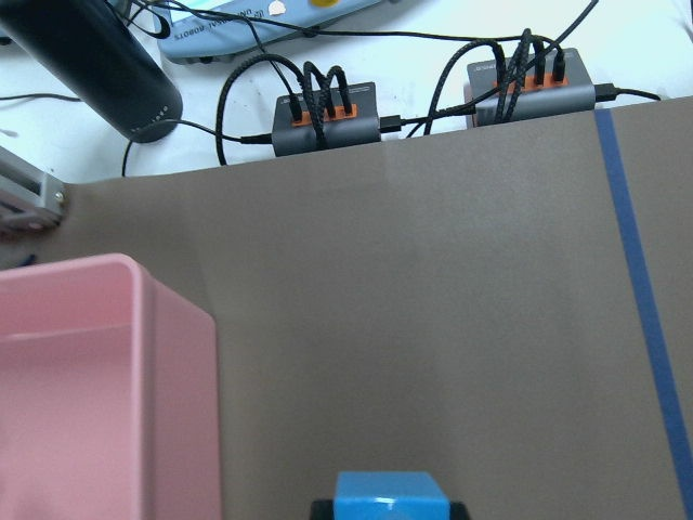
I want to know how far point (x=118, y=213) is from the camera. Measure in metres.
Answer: 0.354 metres
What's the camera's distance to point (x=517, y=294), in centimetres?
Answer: 29.5 centimetres
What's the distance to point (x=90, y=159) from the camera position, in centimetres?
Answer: 50.9 centimetres
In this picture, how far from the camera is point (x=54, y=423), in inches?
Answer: 12.6 inches
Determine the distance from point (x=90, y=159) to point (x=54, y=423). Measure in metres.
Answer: 0.289 metres
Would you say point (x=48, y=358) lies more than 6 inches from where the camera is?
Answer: Yes
